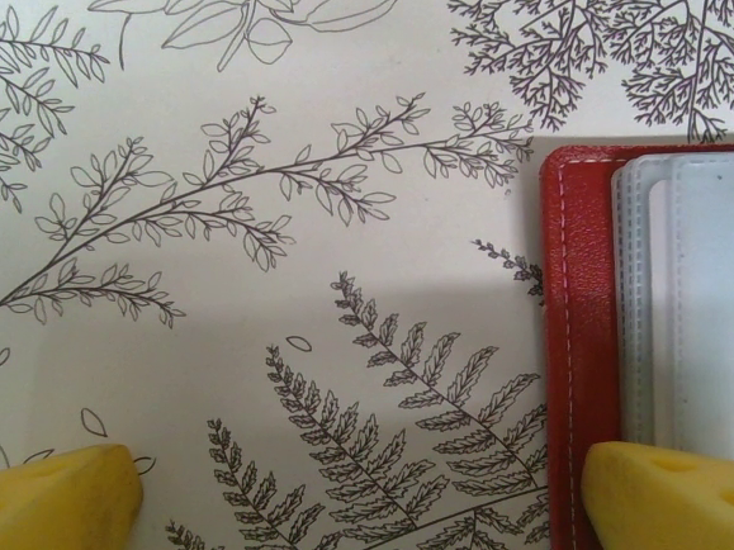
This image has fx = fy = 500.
range to the spot at pixel (24, 227) = 9.8 centimetres.
depth at the spot at pixel (162, 489) = 9.4 centimetres.
range to the spot at pixel (657, 52) = 10.4 centimetres.
the spot at pixel (545, 153) ↔ the spot at pixel (162, 489) distance = 10.2 centimetres.
